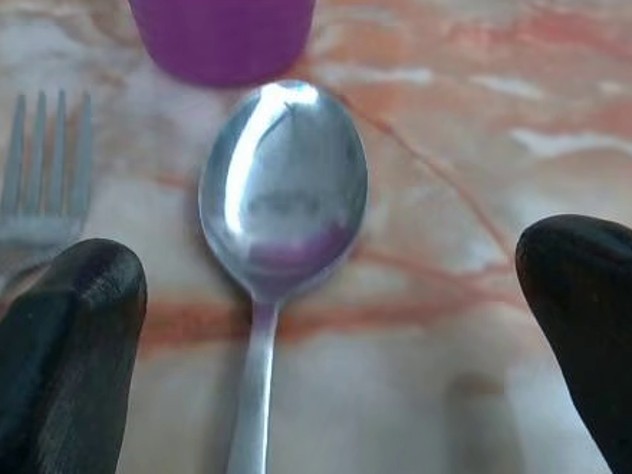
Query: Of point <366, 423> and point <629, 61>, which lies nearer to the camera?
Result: Measured from the camera, the closer of point <366, 423> and point <629, 61> is point <366, 423>.
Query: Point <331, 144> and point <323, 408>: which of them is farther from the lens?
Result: Looking at point <331, 144> and point <323, 408>, the one further back is point <331, 144>.
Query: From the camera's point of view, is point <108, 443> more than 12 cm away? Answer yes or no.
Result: no
